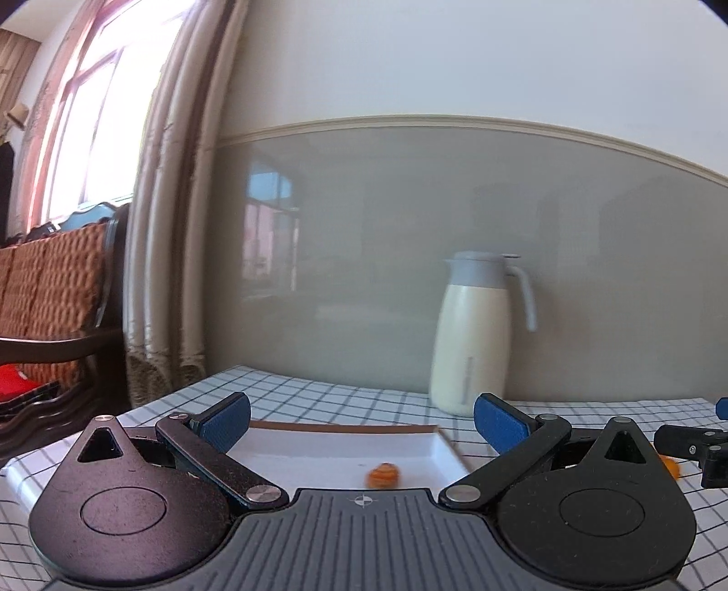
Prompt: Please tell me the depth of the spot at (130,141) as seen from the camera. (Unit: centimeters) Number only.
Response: 94.7

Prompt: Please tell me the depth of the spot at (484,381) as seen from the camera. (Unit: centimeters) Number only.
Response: 51.6

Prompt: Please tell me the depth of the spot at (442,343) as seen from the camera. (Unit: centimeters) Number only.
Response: 55.2

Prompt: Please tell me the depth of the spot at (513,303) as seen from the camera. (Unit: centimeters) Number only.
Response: 60.1

